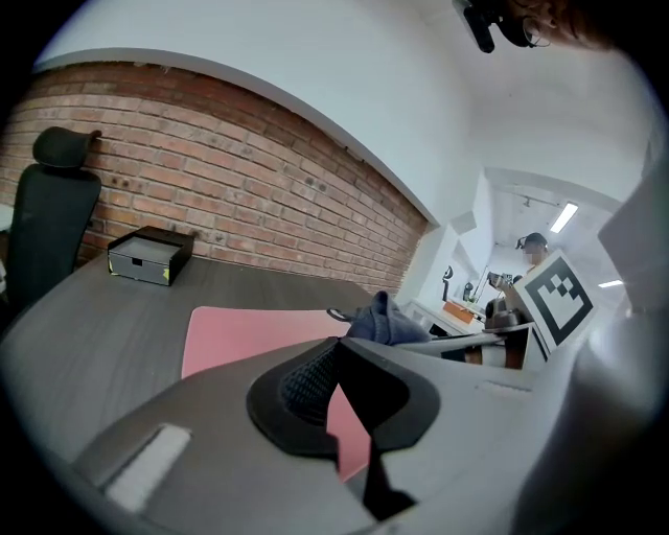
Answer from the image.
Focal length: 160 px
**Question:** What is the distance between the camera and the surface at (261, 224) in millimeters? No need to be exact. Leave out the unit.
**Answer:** 618

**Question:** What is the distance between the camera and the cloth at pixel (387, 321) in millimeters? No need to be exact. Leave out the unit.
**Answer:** 147

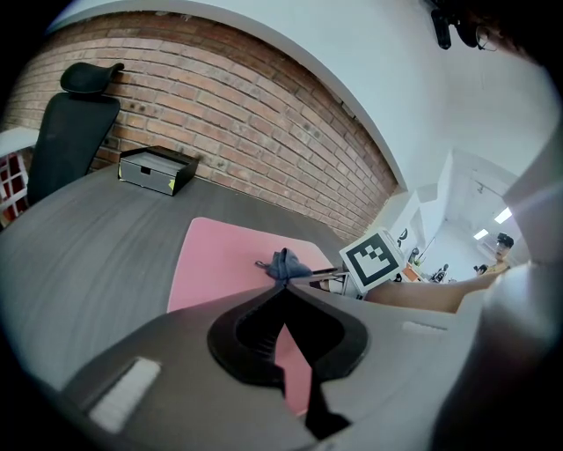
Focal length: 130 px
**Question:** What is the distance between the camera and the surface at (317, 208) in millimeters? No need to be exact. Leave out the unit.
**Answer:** 870

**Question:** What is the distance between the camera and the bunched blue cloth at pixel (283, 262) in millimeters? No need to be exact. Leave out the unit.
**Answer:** 254

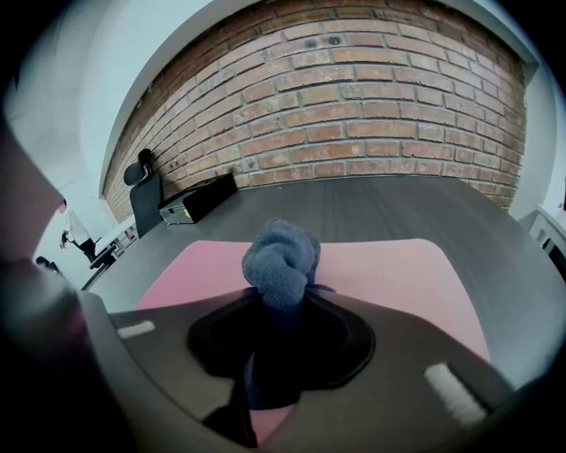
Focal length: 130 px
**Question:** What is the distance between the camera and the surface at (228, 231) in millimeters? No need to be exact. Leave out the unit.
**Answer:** 279

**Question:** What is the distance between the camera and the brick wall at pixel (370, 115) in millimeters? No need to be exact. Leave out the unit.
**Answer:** 285

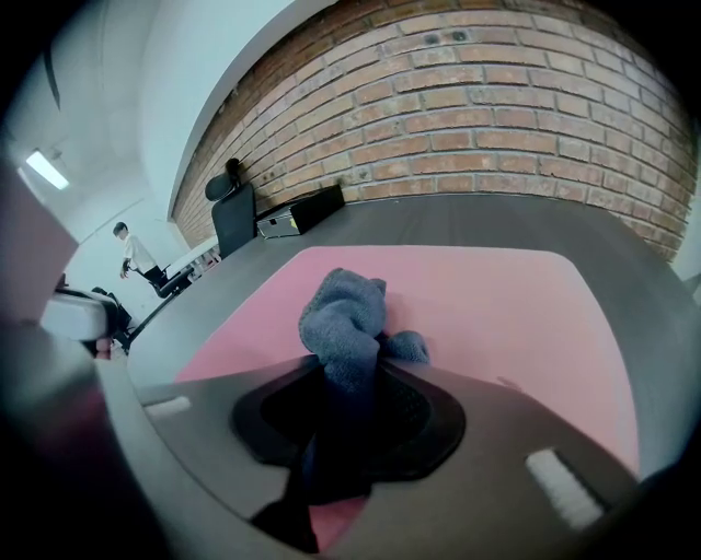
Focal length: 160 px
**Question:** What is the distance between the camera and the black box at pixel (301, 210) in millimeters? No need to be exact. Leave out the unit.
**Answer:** 427

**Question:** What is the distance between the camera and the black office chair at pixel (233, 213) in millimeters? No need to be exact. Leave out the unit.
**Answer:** 748

